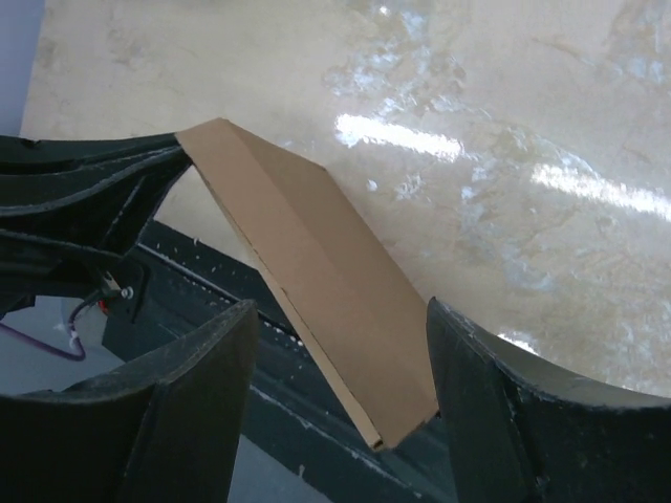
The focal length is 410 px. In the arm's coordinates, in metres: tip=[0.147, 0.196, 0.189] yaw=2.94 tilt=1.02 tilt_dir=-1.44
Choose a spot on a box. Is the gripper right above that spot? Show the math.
Box: at (358, 313)
Where the gripper would land: (457, 294)
Gap right in the image: about -0.020 m
Gap up in the image: about -0.007 m
Image right, in the arm's axes = (cos(yaw), sin(yaw)) = (cos(2.94), sin(2.94)) = (-0.980, 0.200)
Image up, in the arm's axes = (-sin(yaw), cos(yaw)) = (-0.200, -0.980)
Move = gap right * image right + gap up * image up = -0.020 * (-0.980, 0.200) + (-0.007) * (-0.200, -0.980) = (0.021, 0.003) m
Target = tip + move = (0.147, 0.196) + (0.021, 0.003) = (0.168, 0.199) m
Distance to move = sqrt(0.021^2 + 0.003^2) = 0.021 m
Lined up (within 0.02 m)? 0.021 >= 0.02, so no
